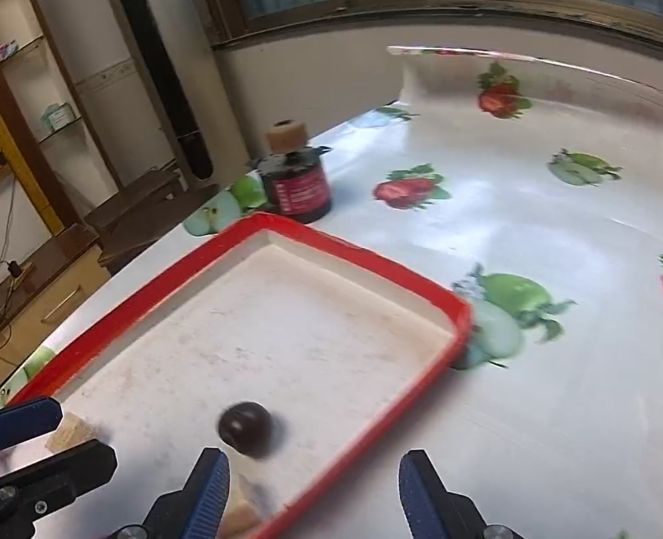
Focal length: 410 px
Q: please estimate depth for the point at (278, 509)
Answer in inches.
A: ~6.4 inches
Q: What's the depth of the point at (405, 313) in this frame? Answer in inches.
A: ~9.7 inches
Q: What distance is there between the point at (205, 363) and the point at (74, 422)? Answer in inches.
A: ~3.7 inches
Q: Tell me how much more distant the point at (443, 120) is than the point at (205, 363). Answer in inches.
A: ~9.9 inches
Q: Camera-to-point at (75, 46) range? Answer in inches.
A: ~58.6 inches
